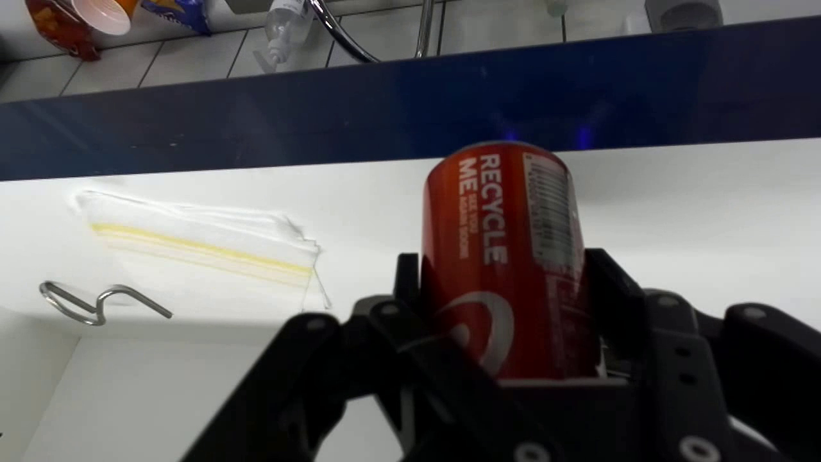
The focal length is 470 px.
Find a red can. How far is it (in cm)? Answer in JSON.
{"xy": [506, 263], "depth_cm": 13.6}
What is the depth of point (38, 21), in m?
0.94
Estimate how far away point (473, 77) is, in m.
0.25
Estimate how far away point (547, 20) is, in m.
0.77
